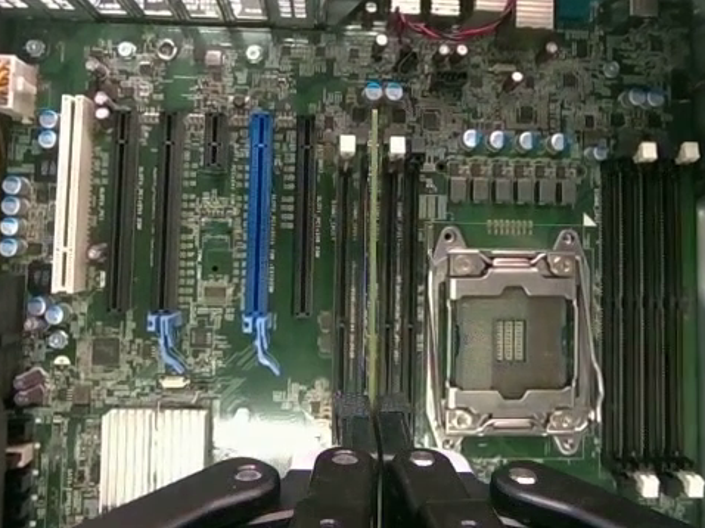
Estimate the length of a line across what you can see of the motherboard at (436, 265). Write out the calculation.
Actual size: about 30.6 cm
Endpoints: (28, 281), (693, 256)
Apparent size = sqrt((693 - 28)^2 + (281 - 256)^2) = 665 px
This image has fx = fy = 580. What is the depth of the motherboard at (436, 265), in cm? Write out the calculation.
Depth = focal length * actual size / apparent size = 580 * 30.6 / 665 = 26.7 cm
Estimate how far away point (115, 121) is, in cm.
26.0
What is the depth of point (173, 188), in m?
0.26
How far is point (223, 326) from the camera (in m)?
0.26
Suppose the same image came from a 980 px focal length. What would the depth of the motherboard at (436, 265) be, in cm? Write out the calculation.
Depth = focal length * actual size / apparent size = 980 * 30.6 / 665 = 45.1 cm
